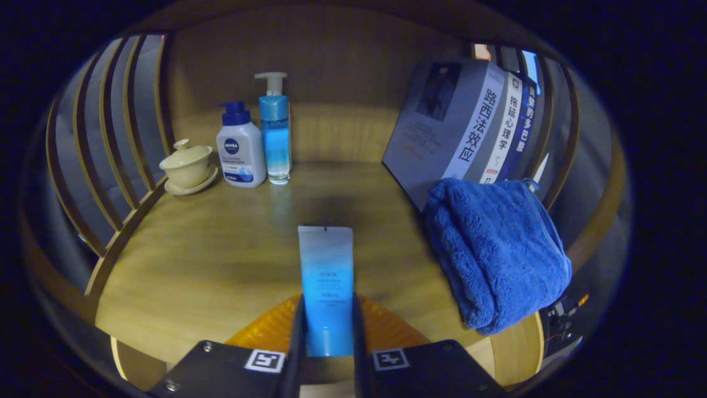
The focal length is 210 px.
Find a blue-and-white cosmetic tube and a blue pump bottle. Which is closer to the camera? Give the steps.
Blue-and-white cosmetic tube: at (326, 275), depth ≈ 13.4 cm
Blue pump bottle: at (274, 131), depth ≈ 24.1 cm
Depths: 13.4 < 24.1
Answer: blue-and-white cosmetic tube
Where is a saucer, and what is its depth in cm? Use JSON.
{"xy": [192, 188], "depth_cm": 25.2}
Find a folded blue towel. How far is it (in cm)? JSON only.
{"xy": [495, 250], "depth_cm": 12.6}
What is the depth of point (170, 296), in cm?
13.8
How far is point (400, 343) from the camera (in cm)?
7.7
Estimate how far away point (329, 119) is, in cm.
30.2
